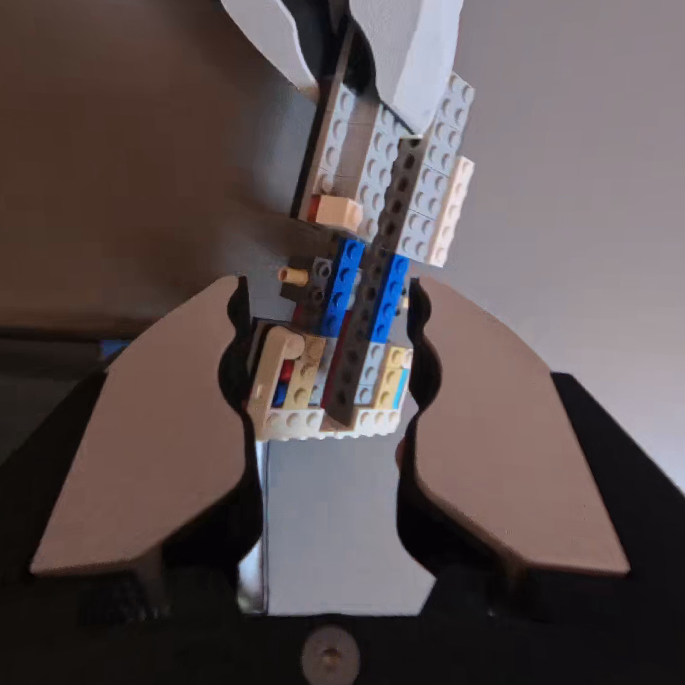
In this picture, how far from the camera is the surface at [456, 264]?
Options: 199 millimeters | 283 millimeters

199 millimeters

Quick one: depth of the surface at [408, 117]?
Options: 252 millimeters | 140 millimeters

140 millimeters

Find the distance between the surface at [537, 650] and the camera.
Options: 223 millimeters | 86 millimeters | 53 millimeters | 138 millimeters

53 millimeters

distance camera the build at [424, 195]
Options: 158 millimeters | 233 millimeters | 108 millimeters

158 millimeters

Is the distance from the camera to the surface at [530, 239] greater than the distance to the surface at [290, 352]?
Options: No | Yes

Yes

